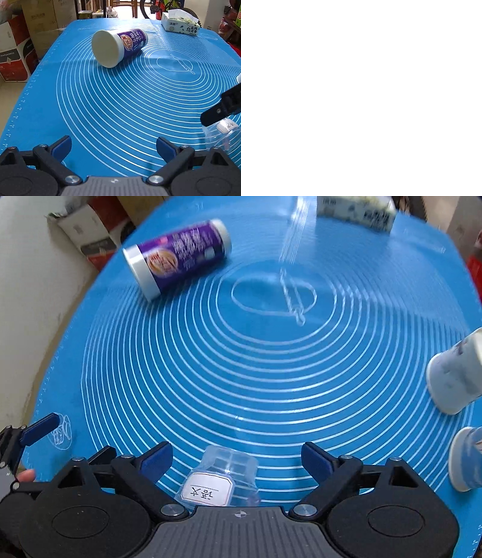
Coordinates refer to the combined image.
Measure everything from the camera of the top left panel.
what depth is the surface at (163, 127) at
8 inches.
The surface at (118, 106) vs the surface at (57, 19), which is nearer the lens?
The surface at (118, 106).
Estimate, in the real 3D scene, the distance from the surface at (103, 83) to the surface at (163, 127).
5 inches.
